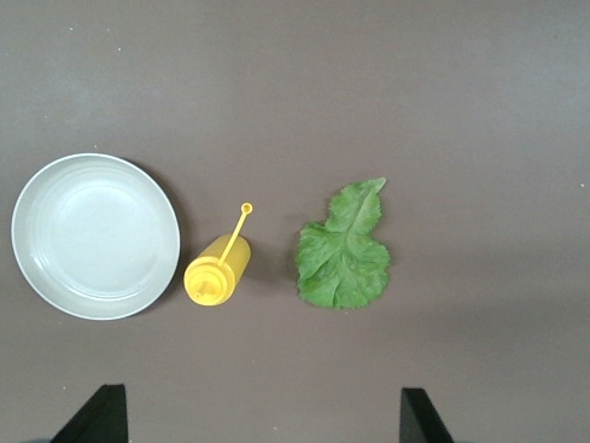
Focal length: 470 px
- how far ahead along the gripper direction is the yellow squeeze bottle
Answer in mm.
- roughly 255 mm
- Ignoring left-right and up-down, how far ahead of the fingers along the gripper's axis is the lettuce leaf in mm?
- roughly 392 mm
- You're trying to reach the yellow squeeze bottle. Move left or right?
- left
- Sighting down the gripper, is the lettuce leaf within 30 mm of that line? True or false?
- false
